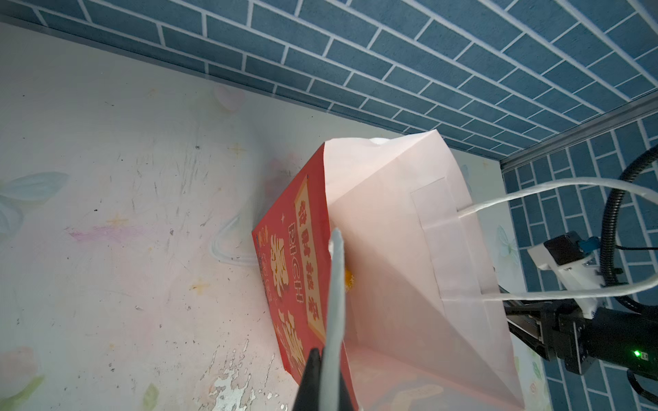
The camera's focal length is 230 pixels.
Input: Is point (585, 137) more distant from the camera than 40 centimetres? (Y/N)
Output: Y
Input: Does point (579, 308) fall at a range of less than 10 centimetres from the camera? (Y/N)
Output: N
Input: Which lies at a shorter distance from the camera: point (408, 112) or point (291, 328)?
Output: Of point (291, 328) and point (408, 112), the one nearer the lens is point (291, 328).
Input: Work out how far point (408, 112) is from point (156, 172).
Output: The vector from point (408, 112) to point (156, 172) has a length of 51.6 centimetres.
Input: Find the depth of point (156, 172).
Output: The distance from the camera to point (156, 172) is 34.5 centimetres.
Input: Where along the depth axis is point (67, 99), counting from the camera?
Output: Point (67, 99) sits 32.3 centimetres from the camera.
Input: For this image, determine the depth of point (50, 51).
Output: The depth at point (50, 51) is 32.8 centimetres.
